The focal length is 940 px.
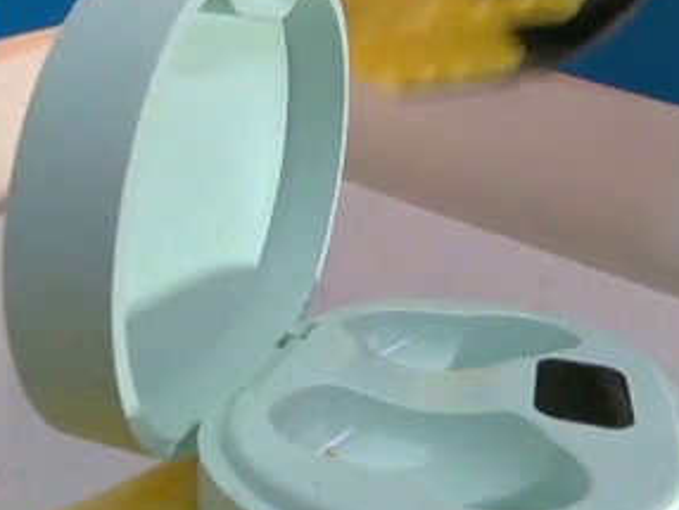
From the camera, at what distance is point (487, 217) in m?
0.86

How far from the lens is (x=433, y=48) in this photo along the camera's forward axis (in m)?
0.25

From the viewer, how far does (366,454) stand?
0.07 meters

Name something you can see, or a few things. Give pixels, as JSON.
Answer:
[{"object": "open mint case", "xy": [445, 501]}]

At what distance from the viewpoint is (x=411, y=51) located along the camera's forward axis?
24.7 cm

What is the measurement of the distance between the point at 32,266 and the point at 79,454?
1.565ft

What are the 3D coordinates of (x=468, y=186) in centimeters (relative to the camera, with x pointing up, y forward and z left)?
(6.4, 86.1, -12.1)

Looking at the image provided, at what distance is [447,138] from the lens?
33.71 inches

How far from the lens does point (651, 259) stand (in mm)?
791

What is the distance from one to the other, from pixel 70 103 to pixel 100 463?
1.557 feet

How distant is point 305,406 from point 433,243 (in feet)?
2.26

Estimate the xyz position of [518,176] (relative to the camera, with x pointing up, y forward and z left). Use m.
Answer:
(0.071, 0.830, -0.162)

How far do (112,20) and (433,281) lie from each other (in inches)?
25.07

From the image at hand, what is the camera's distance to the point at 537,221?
836 millimetres

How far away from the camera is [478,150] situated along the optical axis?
0.84 metres
